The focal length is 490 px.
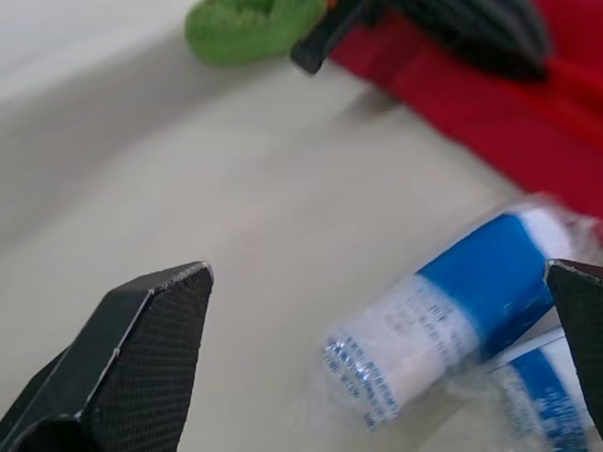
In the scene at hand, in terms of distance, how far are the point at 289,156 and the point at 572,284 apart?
0.435 ft

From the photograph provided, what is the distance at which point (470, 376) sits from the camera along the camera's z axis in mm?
140

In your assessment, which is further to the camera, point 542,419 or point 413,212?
point 413,212

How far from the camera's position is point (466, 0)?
0.601ft

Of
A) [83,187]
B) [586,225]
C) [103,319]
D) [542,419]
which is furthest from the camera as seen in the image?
[83,187]

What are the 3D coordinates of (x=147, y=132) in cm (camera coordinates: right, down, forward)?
(-6.9, -4.2, 22.8)

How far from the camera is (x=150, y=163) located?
0.216 meters

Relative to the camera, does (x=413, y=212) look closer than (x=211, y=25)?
Yes

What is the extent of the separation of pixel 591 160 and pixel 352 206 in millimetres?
86

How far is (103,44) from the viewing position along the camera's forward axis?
27.4 centimetres

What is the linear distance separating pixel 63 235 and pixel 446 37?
0.577 ft

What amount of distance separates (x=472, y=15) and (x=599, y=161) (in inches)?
2.82

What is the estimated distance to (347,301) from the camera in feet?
0.527

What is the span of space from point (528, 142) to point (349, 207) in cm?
7.0

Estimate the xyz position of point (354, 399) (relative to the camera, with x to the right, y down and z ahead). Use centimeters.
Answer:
(1.4, 4.6, 12.6)

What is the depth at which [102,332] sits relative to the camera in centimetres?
6.7

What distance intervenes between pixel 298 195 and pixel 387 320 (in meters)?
0.073

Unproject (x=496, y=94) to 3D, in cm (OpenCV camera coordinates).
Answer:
(7.8, -5.2, 19.5)

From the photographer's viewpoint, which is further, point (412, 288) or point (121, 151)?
point (121, 151)

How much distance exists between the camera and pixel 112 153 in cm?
22.4

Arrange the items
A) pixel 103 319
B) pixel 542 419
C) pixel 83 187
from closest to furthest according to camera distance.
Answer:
1. pixel 103 319
2. pixel 542 419
3. pixel 83 187

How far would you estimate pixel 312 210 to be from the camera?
18.5 cm

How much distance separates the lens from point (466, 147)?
0.618ft
